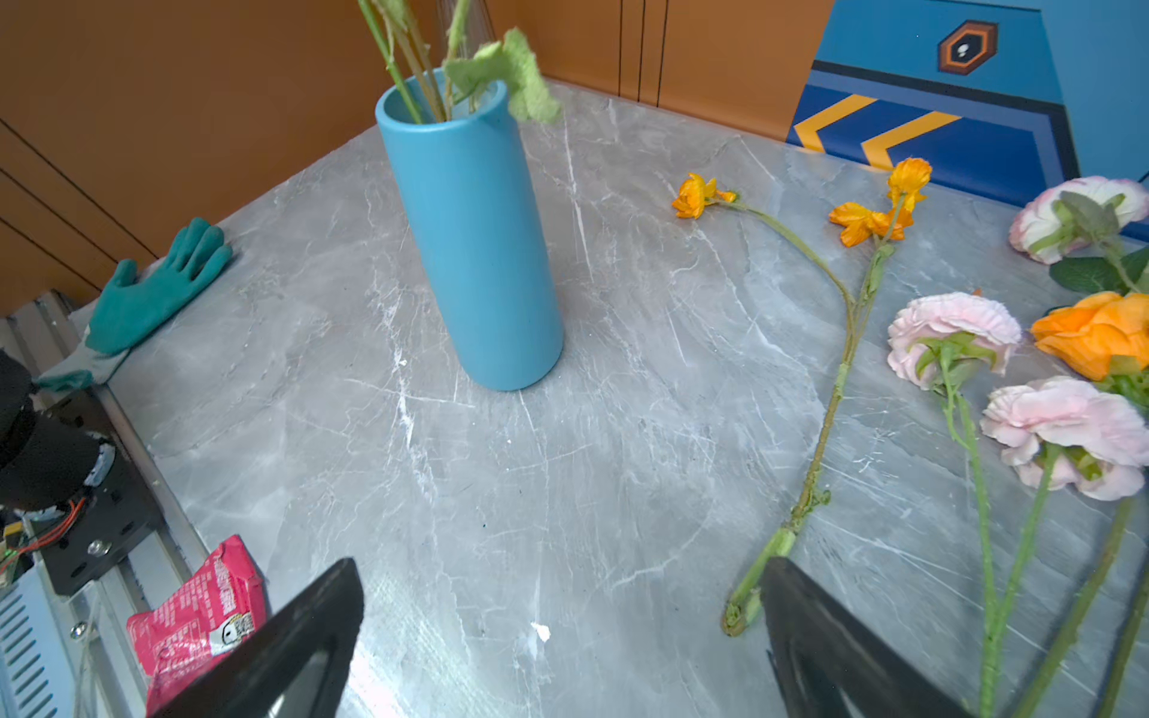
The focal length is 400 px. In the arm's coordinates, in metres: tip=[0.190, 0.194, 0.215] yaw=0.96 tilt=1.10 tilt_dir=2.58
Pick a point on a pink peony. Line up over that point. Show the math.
Pink peony: at (939, 315)
Going straight down, the gripper lands at: (592, 631)
Gap right in the picture ≈ 0.273 m
Gap up in the picture ≈ 0.177 m
Picture right, in the arm's axes = (cos(yaw), sin(yaw)) = (cos(0.96), sin(0.96)) = (0.574, 0.819)
Picture up, in the arm's axes = (-sin(yaw), cos(yaw)) = (-0.819, 0.574)
Move = gap right · picture right + gap up · picture up = 0.273 · (0.574, 0.819) + 0.177 · (-0.819, 0.574) = (0.012, 0.325) m
Target = tip + move = (0.190, 0.194) + (0.012, 0.325) = (0.202, 0.519) m
Distance to move = √(0.012² + 0.325²) = 0.325 m
Lined up to begin with (within 0.02 m)? 0.325 ≥ 0.02, so no
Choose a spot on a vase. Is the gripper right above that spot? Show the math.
Vase: at (461, 160)
Going straight down, the gripper lands at: (592, 631)
Gap right in the picture ≈ -0.048 m
Gap up in the picture ≈ 0.179 m
Picture right, in the arm's axes = (cos(yaw), sin(yaw)) = (cos(0.96), sin(0.96)) = (0.574, 0.819)
Picture up, in the arm's axes = (-sin(yaw), cos(yaw)) = (-0.819, 0.574)
Move = gap right · picture right + gap up · picture up = -0.048 · (0.574, 0.819) + 0.179 · (-0.819, 0.574) = (-0.174, 0.063) m
Target = tip + move = (0.190, 0.194) + (-0.174, 0.063) = (0.016, 0.257) m
Distance to move = √((-0.174)² + 0.063²) = 0.185 m
Lined up (within 0.02 m)? 0.185 ≥ 0.02, so no
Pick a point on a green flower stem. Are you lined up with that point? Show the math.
Green flower stem: at (991, 664)
Going straight down, the gripper lands at: (592, 631)
Gap right in the picture ≈ 0.222 m
Gap up in the picture ≈ -0.018 m
Picture right, in the arm's axes = (cos(yaw), sin(yaw)) = (cos(0.96), sin(0.96)) = (0.574, 0.819)
Picture up, in the arm's axes = (-sin(yaw), cos(yaw)) = (-0.819, 0.574)
Move = gap right · picture right + gap up · picture up = 0.222 · (0.574, 0.819) + (-0.018) · (-0.819, 0.574) = (0.142, 0.171) m
Target = tip + move = (0.190, 0.194) + (0.142, 0.171) = (0.332, 0.365) m
Distance to move = √(0.142² + 0.171²) = 0.222 m
Lined up (within 0.02 m)? 0.222 ≥ 0.02, so no
